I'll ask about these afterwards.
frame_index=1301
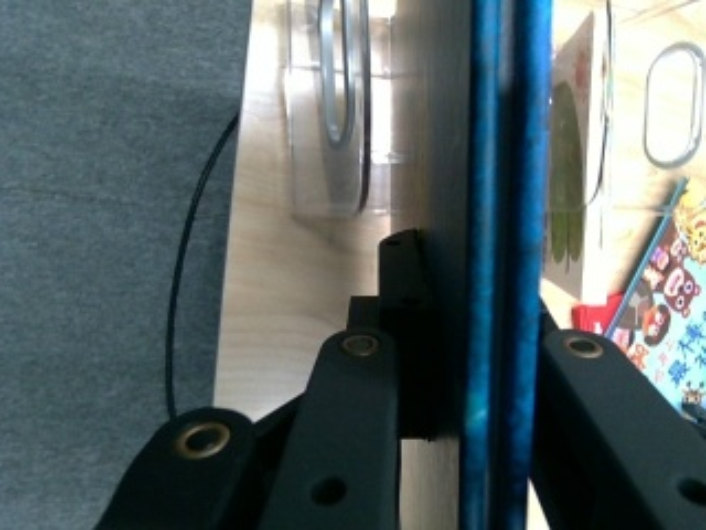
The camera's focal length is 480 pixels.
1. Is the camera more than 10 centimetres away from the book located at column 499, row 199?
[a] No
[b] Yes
a
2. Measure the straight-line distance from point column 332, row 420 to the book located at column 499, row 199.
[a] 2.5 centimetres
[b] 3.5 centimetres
b
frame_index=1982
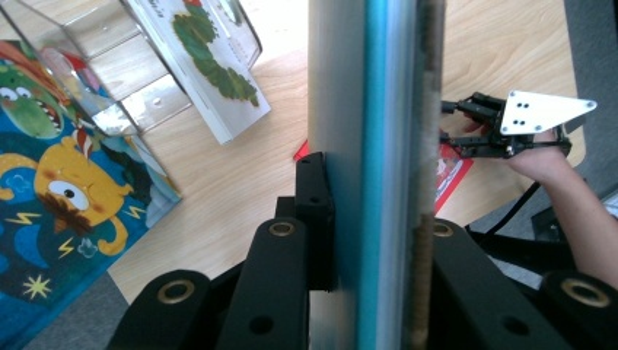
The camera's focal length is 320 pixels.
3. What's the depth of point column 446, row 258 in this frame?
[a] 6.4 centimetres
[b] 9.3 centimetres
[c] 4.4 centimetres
a
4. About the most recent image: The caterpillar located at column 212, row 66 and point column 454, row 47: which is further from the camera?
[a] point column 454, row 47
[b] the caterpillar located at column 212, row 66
a
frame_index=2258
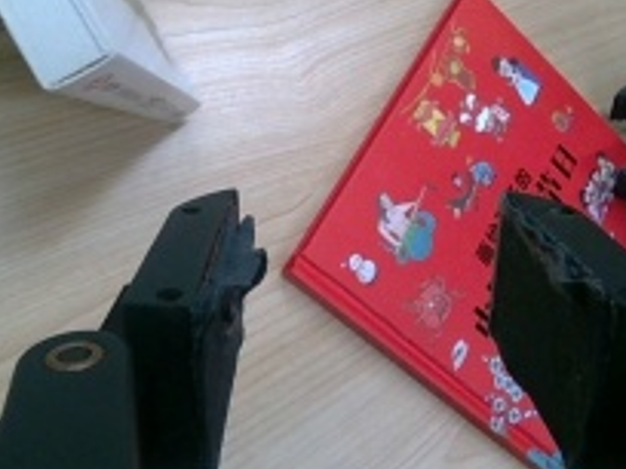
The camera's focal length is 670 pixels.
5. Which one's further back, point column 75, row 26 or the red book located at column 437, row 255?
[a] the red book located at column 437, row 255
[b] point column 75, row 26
a
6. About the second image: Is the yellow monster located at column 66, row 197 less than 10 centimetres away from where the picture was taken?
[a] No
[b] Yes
a
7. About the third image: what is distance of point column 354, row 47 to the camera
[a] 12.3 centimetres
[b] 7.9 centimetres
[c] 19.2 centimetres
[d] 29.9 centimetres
d
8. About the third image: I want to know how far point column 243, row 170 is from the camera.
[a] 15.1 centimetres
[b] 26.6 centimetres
b
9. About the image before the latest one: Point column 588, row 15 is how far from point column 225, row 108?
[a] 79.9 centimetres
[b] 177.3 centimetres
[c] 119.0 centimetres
b
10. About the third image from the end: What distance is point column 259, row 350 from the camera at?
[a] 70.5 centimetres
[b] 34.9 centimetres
b
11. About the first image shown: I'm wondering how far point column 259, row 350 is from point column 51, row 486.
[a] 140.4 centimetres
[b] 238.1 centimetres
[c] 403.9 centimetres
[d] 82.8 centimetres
d
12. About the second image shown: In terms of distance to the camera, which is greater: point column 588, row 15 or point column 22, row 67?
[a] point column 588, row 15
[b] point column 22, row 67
a
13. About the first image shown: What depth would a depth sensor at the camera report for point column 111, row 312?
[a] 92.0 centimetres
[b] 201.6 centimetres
a
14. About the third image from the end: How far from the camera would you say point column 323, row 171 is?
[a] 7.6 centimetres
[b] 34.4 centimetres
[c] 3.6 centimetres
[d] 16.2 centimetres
b
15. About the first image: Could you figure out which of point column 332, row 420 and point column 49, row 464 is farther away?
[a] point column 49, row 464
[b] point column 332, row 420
a
